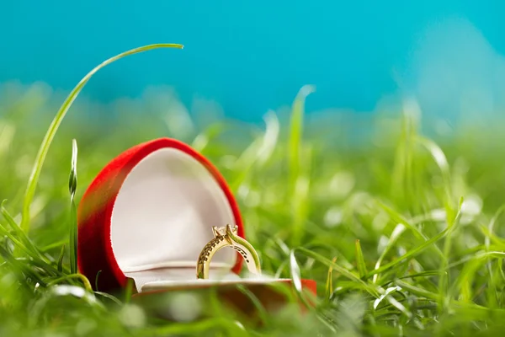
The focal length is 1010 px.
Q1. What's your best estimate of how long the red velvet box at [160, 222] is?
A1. 7.3 centimetres.

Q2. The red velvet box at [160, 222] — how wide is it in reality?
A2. 4.6 centimetres.

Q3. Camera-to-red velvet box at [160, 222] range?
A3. 30.2 centimetres.

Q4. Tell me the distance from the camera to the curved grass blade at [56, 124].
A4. 27.4 centimetres.

